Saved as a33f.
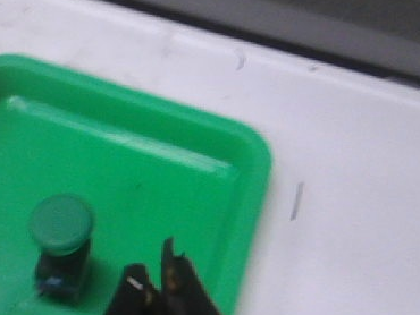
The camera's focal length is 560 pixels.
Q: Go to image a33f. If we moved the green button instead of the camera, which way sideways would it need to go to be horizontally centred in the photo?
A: right
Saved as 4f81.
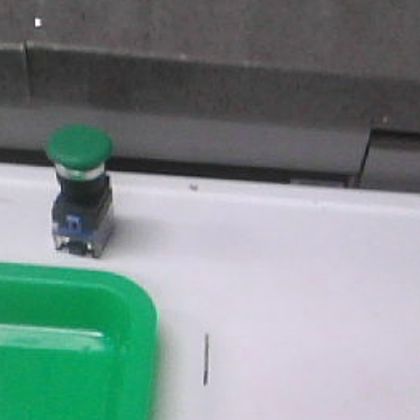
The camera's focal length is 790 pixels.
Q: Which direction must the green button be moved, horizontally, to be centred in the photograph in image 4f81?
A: right
